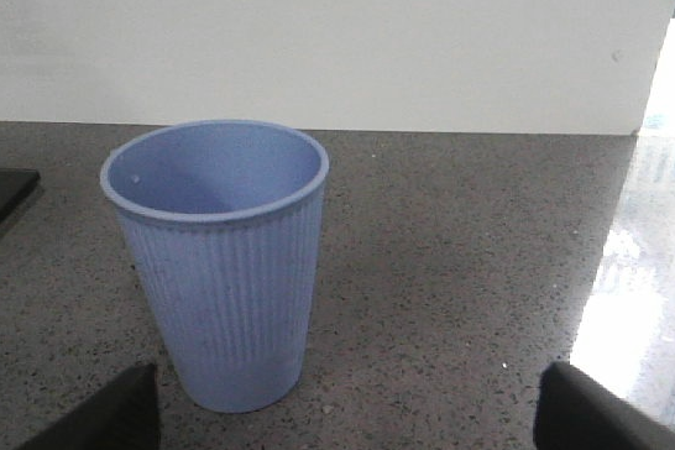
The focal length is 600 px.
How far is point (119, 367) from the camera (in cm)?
28.5
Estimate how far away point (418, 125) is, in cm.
51.9
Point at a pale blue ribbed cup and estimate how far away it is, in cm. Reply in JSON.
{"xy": [218, 263], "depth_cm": 20.8}
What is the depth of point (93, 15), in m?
0.479
